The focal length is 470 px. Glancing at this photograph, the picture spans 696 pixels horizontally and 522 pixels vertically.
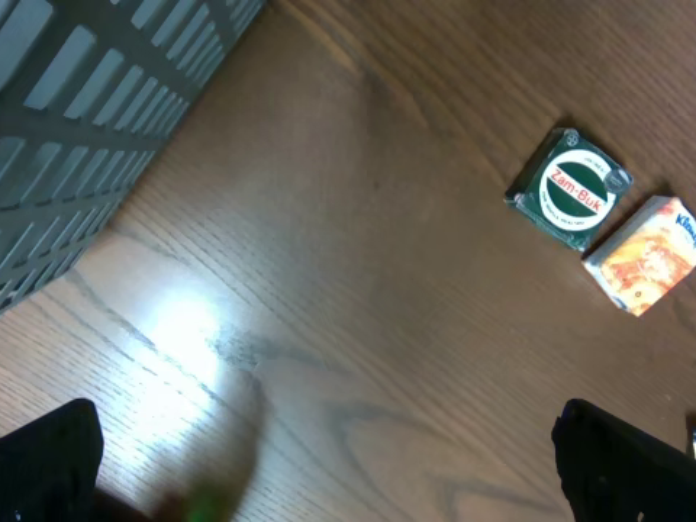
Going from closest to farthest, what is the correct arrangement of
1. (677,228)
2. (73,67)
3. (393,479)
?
(73,67) → (677,228) → (393,479)

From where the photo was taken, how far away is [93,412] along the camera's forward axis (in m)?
0.095

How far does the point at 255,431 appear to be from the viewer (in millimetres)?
364

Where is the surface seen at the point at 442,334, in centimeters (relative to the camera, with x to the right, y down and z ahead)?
(7.2, 5.6, 36.7)

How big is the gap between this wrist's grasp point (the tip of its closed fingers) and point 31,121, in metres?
0.116

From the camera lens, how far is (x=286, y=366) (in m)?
0.359

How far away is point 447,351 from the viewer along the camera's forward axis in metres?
0.370

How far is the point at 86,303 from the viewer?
0.338 meters

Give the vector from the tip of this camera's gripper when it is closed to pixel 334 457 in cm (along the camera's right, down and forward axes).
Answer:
(-0.6, 12.2, 27.8)

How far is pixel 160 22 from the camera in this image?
161 mm

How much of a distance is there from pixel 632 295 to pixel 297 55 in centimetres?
29.4

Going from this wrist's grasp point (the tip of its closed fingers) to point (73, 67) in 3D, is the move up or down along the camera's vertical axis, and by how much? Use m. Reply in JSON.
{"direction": "up", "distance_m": 0.088}

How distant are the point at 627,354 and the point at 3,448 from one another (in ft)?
1.378

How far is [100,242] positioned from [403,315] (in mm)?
230

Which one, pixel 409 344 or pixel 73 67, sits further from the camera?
pixel 409 344

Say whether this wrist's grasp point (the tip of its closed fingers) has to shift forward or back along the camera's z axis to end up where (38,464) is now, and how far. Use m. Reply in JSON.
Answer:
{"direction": "back", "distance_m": 0.018}

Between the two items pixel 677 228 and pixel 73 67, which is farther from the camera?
pixel 677 228

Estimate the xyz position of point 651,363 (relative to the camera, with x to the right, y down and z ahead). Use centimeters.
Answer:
(24.3, 8.2, 38.7)

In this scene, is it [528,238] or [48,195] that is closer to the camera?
[48,195]

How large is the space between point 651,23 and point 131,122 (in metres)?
0.364

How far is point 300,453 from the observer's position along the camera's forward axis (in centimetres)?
37.0

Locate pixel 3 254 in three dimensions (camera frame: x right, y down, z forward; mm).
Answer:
(-133, -3, 173)

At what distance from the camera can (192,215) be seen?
0.336 m

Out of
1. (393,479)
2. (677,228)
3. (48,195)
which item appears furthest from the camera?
(393,479)

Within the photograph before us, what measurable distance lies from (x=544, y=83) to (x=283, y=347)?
27.3 cm

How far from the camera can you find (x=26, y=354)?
339 millimetres

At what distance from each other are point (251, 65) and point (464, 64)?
5.96 inches
